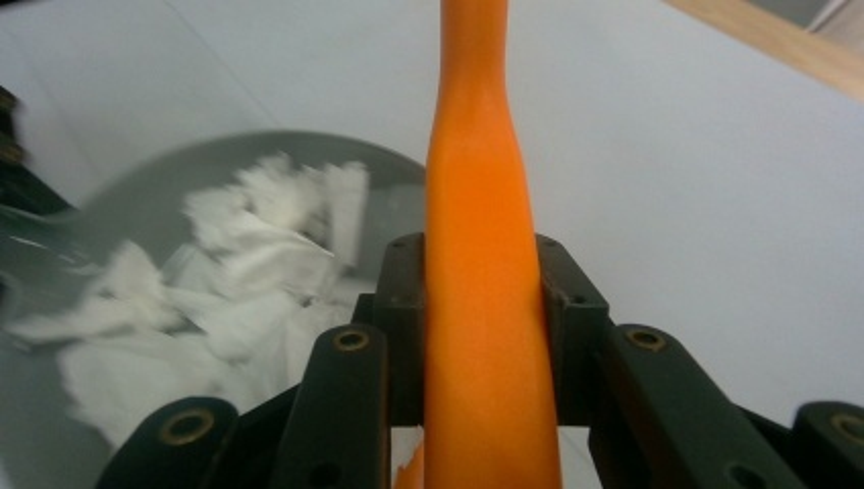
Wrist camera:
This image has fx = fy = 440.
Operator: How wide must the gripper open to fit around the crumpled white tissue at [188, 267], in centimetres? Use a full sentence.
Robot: The real-world width of the crumpled white tissue at [188, 267] is close to 2.4cm.
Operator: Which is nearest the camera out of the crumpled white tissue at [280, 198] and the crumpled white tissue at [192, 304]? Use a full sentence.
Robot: The nearer to the camera, of the crumpled white tissue at [280, 198] and the crumpled white tissue at [192, 304], is the crumpled white tissue at [192, 304].
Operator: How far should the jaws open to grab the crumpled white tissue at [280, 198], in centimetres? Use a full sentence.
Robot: To fit around the crumpled white tissue at [280, 198], the fingers should spread 3.6cm.
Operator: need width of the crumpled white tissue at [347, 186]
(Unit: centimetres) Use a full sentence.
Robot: A gripper closing on the crumpled white tissue at [347, 186] needs an opening of about 1.6cm.
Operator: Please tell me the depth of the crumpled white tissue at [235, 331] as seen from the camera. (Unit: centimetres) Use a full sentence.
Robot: Measured from the camera, the crumpled white tissue at [235, 331] is 18.8cm away.
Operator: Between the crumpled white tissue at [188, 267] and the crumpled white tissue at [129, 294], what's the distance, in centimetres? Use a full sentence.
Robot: In the real scene, the crumpled white tissue at [188, 267] and the crumpled white tissue at [129, 294] are separated by 2.6cm, point to point.
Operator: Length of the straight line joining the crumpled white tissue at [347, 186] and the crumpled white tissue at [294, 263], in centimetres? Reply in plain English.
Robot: Straight-line distance, the crumpled white tissue at [347, 186] to the crumpled white tissue at [294, 263]: 5.1cm.
